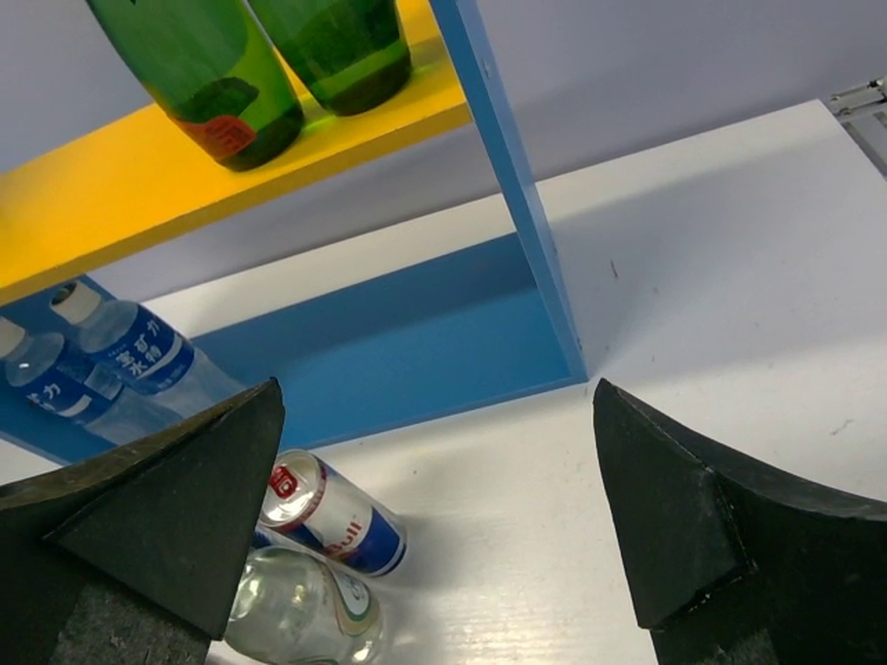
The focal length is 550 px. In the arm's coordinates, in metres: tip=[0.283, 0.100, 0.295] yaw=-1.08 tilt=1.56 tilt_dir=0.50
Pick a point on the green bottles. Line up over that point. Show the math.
Green bottles: pixel (223, 71)
Spot straight below the gripper: (618, 616)
Offset right in the picture: about -0.103 m
Offset up in the picture: about 0.188 m
Picture right, in the arm's axes = (cos(yaw), sin(yaw)) = (cos(-1.08), sin(-1.08)) = (0.471, -0.882)
Picture up, in the arm's axes = (-sin(yaw), cos(yaw)) = (0.882, 0.471)
Move = offset right * picture right + offset up * picture up = -0.103 * (0.471, -0.882) + 0.188 * (0.882, 0.471) = (0.117, 0.179) m
New position = tip + move = (0.283, 0.100) + (0.117, 0.179) = (0.400, 0.279) m
Distance to move = sqrt(0.117^2 + 0.179^2) = 0.214 m
Already lined up (within 0.02 m)? 0.214 >= 0.02, so no
